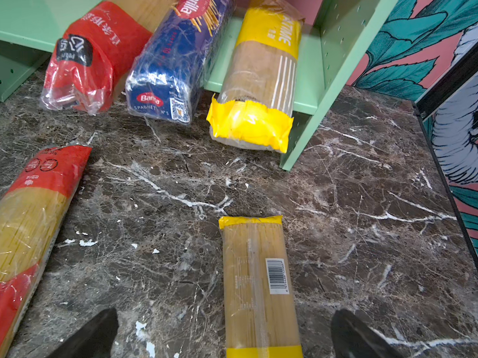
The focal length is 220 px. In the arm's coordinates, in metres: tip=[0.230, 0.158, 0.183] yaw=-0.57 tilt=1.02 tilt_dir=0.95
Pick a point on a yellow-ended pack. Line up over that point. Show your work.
Yellow-ended pack: at (263, 340)
Where the gripper would land: (209, 332)
Gap right in the image ≈ 0.055 m
Gap up in the image ≈ -0.008 m
Image right, in the arm's axes = (cos(yaw), sin(yaw)) = (cos(-0.57), sin(-0.57)) = (0.842, -0.540)
Image up, in the arm's axes = (-sin(yaw), cos(yaw)) = (0.540, 0.842)
Move = gap right × image right + gap up × image up = 0.055 × (0.842, -0.540) + (-0.008) × (0.540, 0.842) = (0.042, -0.036) m
Target = tip + move = (0.230, 0.158) + (0.042, -0.036) = (0.272, 0.122) m
Length of the move = √(0.042² + (-0.036)²) = 0.055 m
Lined up to begin with (within 0.02 m)? 0.055 ≥ 0.02, so no
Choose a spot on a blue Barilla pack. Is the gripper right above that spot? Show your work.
Blue Barilla pack: at (171, 68)
Where the gripper would land: (209, 332)
Gap right in the image ≈ -0.042 m
Gap up in the image ≈ 0.180 m
Image right, in the arm's axes = (cos(yaw), sin(yaw)) = (cos(-0.57), sin(-0.57)) = (0.842, -0.540)
Image up, in the arm's axes = (-sin(yaw), cos(yaw)) = (0.540, 0.842)
Move = gap right × image right + gap up × image up = -0.042 × (0.842, -0.540) + 0.180 × (0.540, 0.842) = (0.062, 0.174) m
Target = tip + move = (0.230, 0.158) + (0.062, 0.174) = (0.292, 0.332) m
Length of the move = √(0.062² + 0.174²) = 0.185 m
Lined up (within 0.02 m)? 0.185 ≥ 0.02, so no
